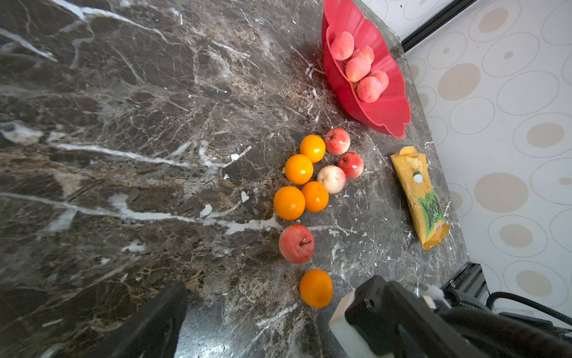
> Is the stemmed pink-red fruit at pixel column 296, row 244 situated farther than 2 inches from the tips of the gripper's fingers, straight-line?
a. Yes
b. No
a.
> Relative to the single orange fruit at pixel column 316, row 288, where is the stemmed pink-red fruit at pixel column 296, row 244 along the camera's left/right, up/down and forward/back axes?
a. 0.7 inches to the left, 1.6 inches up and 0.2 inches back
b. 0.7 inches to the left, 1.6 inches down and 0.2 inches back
a.
